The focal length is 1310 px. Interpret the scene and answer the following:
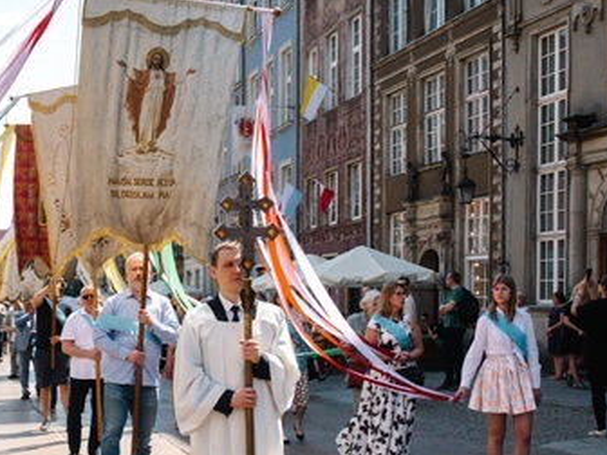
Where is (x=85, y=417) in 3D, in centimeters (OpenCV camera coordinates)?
(-297, 261, 1776)

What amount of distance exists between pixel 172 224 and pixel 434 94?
1860 centimetres

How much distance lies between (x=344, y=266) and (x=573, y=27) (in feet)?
20.4

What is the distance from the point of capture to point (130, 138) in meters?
10.9

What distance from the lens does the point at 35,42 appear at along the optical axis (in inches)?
415

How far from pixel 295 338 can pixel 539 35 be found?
23.5ft

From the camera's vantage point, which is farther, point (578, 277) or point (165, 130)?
point (578, 277)

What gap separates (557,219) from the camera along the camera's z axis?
23.3m

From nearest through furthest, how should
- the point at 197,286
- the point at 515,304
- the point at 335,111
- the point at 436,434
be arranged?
the point at 515,304, the point at 436,434, the point at 335,111, the point at 197,286

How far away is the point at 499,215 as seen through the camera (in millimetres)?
25112

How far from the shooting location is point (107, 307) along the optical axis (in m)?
10.4

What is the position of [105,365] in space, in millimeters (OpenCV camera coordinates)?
(-1569, 1099, 10318)

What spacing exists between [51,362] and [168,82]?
629cm

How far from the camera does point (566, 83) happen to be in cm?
2301

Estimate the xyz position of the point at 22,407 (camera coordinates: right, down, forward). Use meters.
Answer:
(-4.38, 2.81, 20.17)

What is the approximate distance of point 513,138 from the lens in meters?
24.4

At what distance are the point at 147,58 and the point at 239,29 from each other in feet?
2.82

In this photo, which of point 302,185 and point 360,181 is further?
point 302,185

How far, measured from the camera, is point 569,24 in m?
22.6

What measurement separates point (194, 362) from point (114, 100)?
415cm

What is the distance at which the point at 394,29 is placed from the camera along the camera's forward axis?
31.7m

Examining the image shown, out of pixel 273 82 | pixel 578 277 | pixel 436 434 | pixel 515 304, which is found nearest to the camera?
pixel 515 304

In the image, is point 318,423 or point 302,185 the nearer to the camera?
point 318,423
